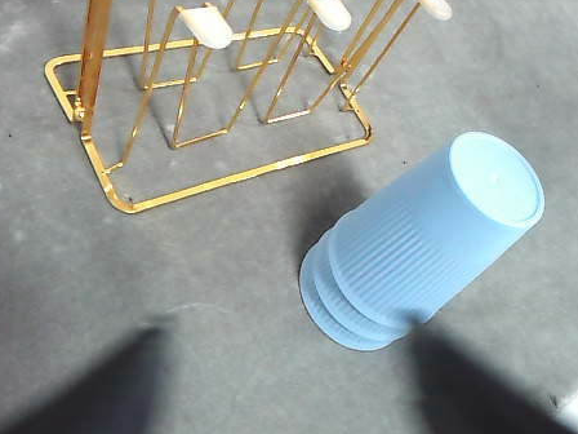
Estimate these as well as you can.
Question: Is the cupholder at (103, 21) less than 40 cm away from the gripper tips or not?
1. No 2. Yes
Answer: 2

